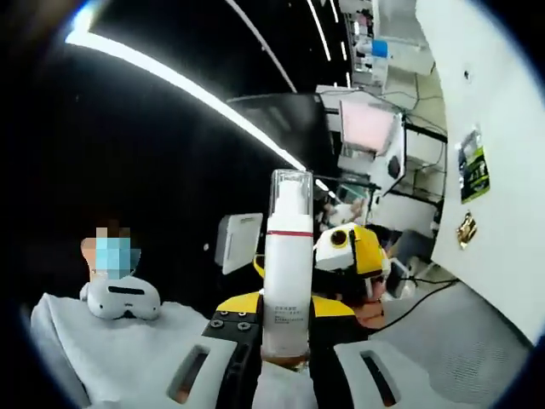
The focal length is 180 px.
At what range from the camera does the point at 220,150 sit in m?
2.325

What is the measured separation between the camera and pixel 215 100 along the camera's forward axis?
1.586 metres

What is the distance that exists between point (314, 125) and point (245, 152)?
7.533 ft

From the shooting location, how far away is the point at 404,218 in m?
1.435

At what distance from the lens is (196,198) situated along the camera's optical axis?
2.226 metres

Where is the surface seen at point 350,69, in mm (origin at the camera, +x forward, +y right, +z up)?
(3687, 1917, 4185)

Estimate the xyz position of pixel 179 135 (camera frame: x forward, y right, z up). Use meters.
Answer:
(1.704, -1.225, 0.917)

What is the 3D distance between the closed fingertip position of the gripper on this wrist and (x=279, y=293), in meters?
0.037

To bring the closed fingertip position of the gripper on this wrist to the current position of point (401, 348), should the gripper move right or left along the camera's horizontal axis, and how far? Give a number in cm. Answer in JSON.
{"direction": "right", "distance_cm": 24.1}

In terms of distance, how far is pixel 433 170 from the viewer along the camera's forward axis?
143.5cm

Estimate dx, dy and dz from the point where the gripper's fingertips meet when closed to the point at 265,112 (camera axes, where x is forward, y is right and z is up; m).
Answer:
(0.515, -0.087, 0.468)

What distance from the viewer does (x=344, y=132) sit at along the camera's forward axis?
0.776 meters

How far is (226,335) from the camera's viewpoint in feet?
0.203

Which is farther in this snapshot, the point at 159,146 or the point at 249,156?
the point at 249,156

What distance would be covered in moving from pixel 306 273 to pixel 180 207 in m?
2.363

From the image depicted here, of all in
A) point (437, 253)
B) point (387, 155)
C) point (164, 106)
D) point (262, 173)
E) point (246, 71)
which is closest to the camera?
point (437, 253)

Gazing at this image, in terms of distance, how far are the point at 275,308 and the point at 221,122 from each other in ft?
8.487

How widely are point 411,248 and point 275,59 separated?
11.591 ft

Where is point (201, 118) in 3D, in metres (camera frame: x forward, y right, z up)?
(1.862, -1.037, 1.199)

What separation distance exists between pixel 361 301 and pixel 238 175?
2.832 m

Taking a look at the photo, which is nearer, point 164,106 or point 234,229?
point 164,106

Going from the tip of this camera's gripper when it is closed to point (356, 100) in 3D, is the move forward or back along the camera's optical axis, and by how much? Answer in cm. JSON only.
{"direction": "forward", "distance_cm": 39.7}

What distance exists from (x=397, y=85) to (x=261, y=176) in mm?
3246

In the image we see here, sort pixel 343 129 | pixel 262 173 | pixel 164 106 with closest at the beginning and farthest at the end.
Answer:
1. pixel 343 129
2. pixel 164 106
3. pixel 262 173

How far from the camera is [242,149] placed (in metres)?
2.658

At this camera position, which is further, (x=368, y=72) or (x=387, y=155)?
(x=368, y=72)

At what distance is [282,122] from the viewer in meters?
0.721
